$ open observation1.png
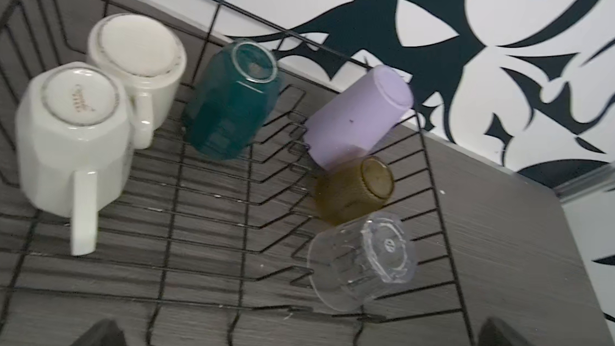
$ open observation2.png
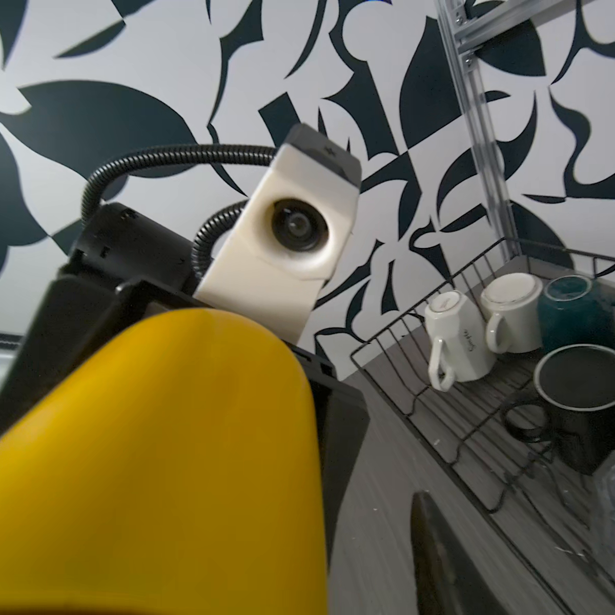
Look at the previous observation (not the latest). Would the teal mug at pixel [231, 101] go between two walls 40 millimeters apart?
No
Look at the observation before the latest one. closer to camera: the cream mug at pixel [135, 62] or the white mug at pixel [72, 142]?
That would be the white mug.
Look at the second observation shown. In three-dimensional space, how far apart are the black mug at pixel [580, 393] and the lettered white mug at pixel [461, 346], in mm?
Approximately 178 millimeters.
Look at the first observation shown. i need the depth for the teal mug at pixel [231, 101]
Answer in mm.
Looks like 344 millimeters.
